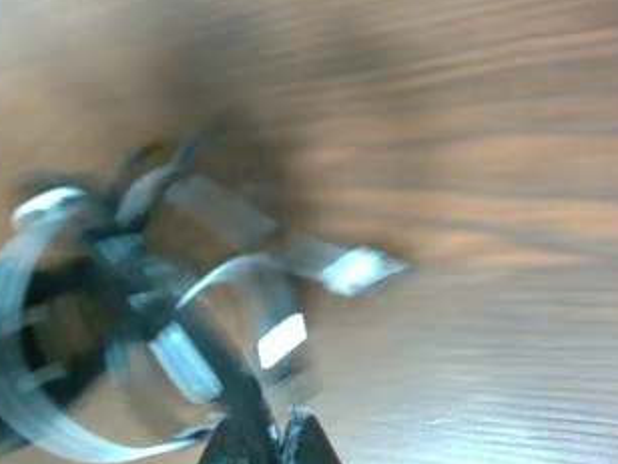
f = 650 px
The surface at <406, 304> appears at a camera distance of 283 mm.
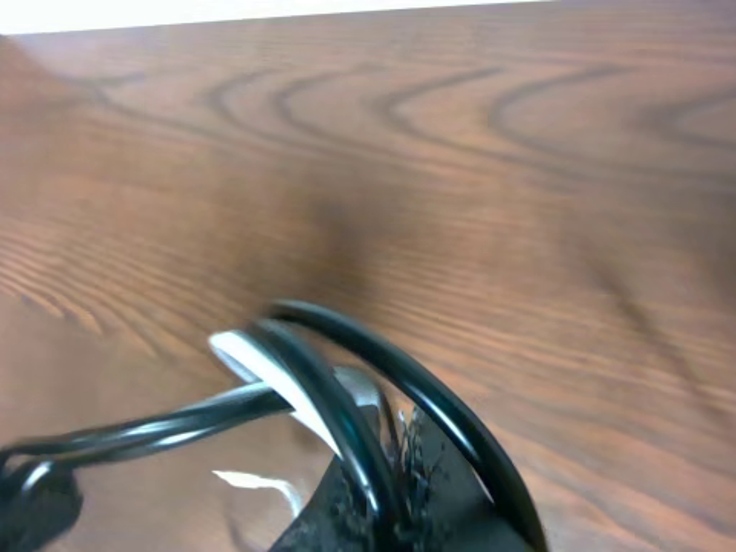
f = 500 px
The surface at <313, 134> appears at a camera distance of 430 mm.
